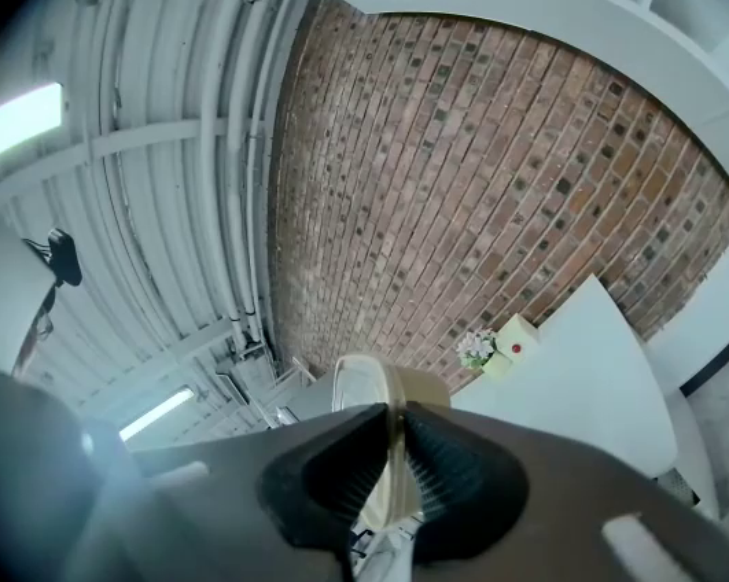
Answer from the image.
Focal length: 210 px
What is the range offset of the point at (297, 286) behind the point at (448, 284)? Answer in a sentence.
How much farther the point at (297, 286) is than the point at (448, 284) from the camera: 80.5 cm.

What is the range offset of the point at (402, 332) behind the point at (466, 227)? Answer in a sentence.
How much farther the point at (402, 332) is than the point at (466, 227) from the camera: 38.8 cm.

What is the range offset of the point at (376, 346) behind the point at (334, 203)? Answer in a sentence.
How much farther the point at (376, 346) is than the point at (334, 203) from the camera: 21.2 cm.

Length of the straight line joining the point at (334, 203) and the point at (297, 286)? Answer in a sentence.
The vector from the point at (334, 203) to the point at (297, 286) has a length of 77.8 cm.

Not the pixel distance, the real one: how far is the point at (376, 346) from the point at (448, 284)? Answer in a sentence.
The 3D distance between the point at (376, 346) and the point at (448, 284) comes to 62.9 cm.

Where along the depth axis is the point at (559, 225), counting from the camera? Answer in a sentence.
From the lens, the point at (559, 225) is about 44.0 cm away.

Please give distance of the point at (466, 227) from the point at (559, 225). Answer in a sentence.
The vector from the point at (466, 227) to the point at (559, 225) has a length of 29.9 cm.

